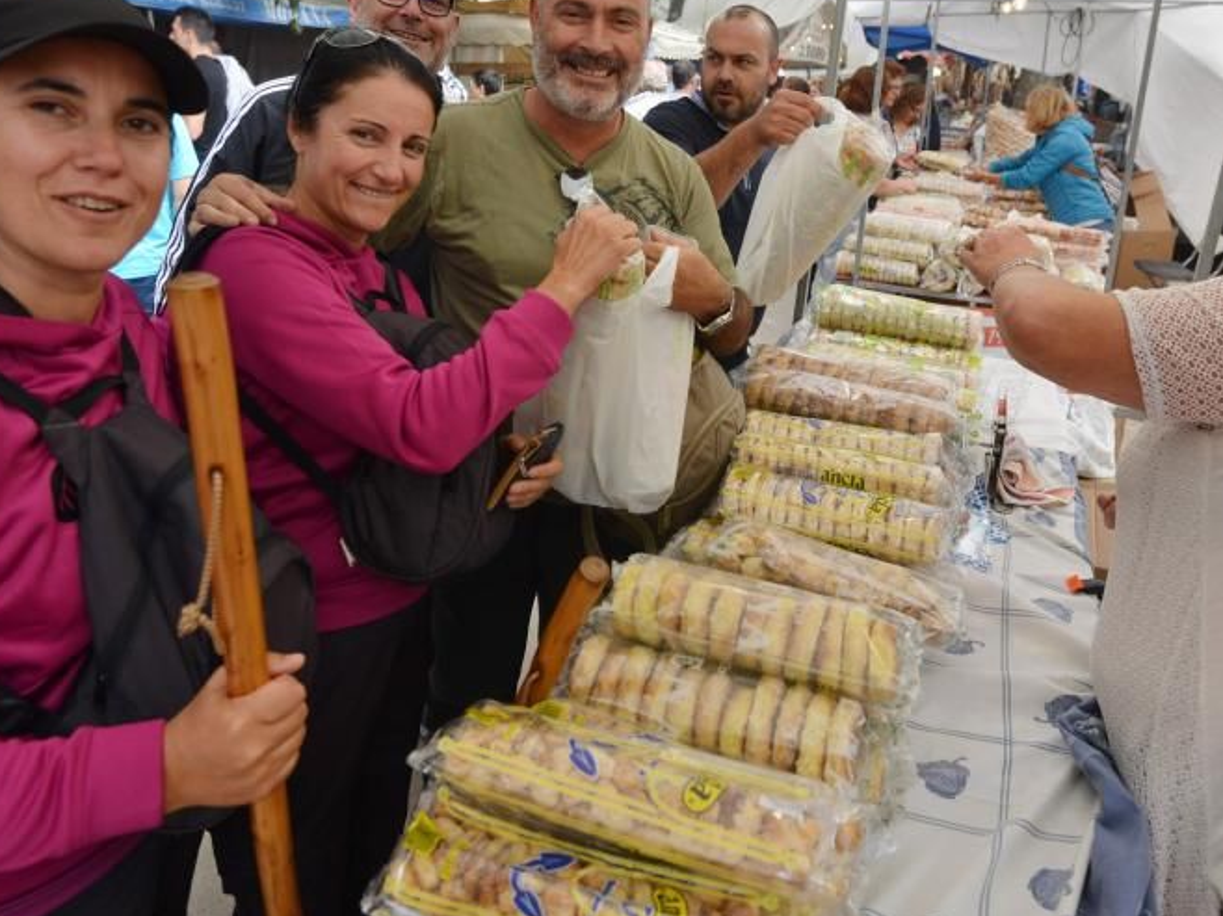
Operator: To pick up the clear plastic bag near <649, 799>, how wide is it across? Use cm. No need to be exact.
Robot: 10 cm
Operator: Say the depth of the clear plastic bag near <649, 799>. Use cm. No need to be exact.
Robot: 97 cm
